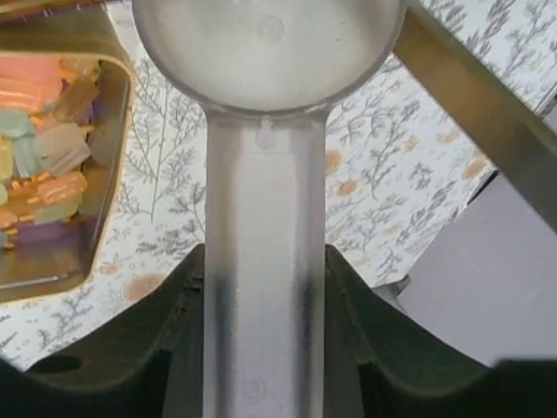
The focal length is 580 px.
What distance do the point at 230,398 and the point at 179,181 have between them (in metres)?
0.303

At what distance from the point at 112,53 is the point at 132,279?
0.941ft

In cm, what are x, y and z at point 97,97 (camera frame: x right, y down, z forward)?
(-9.5, -5.9, 29.7)

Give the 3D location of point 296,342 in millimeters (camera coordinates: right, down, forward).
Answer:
(4, 26, 115)

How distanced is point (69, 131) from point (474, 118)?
21.5cm

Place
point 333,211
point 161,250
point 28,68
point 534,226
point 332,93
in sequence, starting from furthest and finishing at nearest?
point 534,226, point 333,211, point 161,250, point 28,68, point 332,93

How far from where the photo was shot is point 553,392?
1.33 inches

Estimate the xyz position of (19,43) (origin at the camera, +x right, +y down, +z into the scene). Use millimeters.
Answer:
(-98, -63, 211)

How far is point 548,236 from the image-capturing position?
61.5cm

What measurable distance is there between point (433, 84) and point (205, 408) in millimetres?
144

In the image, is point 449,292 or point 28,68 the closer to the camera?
point 28,68

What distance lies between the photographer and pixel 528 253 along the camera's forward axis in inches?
25.16

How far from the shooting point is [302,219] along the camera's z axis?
109mm

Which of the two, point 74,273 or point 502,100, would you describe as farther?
point 74,273

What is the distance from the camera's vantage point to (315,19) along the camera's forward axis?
9.8 cm

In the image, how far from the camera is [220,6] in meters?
0.097

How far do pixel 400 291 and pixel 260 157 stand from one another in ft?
2.394

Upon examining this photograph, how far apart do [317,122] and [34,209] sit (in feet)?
0.942

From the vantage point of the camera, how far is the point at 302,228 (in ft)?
0.361

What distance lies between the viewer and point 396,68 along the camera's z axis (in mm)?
411

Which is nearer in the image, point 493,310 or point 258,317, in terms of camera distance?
point 258,317

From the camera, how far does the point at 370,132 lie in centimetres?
46.5

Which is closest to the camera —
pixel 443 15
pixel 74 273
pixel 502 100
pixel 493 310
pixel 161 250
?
pixel 502 100
